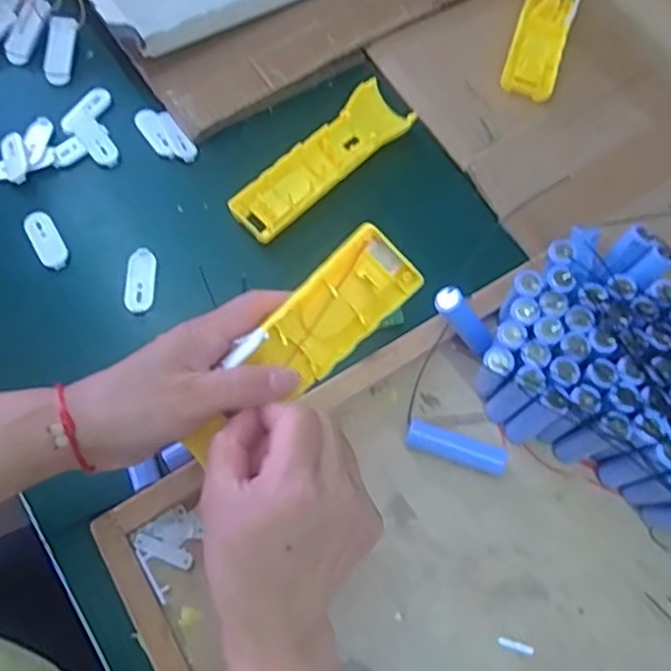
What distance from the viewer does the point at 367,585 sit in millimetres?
414

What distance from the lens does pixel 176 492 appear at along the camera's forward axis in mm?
415

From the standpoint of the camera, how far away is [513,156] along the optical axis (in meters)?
0.520

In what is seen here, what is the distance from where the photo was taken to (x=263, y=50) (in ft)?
1.802

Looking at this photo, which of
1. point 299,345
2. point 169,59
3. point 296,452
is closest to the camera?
point 296,452

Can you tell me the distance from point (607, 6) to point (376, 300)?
1.389 ft

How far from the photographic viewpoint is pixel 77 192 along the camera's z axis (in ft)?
1.680

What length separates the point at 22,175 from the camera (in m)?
0.511

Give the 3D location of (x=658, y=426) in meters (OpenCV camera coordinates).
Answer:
(0.187, 0.053, 0.380)

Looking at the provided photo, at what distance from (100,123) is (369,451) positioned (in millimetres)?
341

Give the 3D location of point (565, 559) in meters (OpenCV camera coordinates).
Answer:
(0.144, 0.141, 0.416)

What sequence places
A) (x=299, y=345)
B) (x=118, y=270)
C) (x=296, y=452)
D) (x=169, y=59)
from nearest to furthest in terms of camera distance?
(x=296, y=452) < (x=299, y=345) < (x=118, y=270) < (x=169, y=59)

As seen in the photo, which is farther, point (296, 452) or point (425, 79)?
point (425, 79)

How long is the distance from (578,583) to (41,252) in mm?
433

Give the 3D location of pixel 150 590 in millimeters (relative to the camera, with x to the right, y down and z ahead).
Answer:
(-110, 152, 396)

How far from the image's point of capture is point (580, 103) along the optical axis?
0.541 m

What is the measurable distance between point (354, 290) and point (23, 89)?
14.98 inches

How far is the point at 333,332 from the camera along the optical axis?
349 mm

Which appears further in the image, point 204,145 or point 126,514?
point 204,145

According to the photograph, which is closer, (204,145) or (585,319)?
(585,319)

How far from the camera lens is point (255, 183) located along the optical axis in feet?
1.641

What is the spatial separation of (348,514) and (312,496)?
0.026m

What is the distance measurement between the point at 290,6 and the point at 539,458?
413 millimetres
